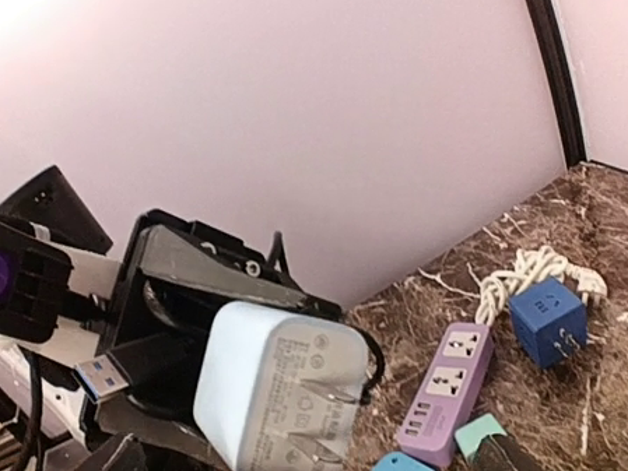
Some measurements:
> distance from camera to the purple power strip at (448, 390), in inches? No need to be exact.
The purple power strip at (448, 390) sits about 17 in away.
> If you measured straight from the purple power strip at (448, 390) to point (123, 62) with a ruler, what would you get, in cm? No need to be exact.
Just about 50 cm.
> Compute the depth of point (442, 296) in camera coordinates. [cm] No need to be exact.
Close to 60 cm.
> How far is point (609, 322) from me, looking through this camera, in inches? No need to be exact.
The depth is 17 in.
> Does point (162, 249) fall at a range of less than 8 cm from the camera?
no
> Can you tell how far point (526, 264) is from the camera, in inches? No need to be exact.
20 in.
